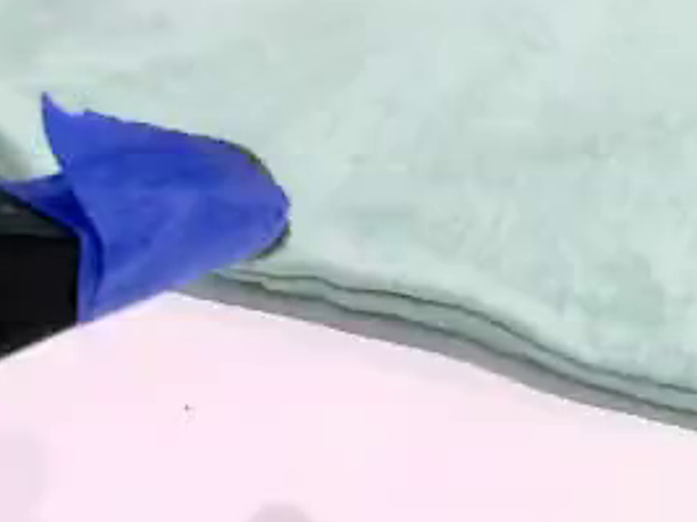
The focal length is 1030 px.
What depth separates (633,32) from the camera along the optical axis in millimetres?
319

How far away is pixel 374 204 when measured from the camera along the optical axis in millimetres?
282

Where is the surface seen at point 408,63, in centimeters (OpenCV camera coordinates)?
(1.9, -6.2, 32.5)

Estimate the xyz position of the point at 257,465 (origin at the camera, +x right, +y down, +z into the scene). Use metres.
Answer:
(-0.021, 0.047, 0.234)

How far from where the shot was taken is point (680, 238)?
25.6cm

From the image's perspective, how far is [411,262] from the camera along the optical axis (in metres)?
0.264

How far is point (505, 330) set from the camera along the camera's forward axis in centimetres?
24.9

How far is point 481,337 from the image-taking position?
24.9 cm

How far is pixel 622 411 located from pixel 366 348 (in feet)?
0.207

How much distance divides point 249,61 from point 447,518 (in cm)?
18.4

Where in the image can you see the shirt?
(664, 53)

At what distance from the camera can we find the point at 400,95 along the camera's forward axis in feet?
1.034

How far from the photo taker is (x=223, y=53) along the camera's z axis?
351mm

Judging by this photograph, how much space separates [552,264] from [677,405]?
48mm

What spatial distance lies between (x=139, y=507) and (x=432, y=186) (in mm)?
116
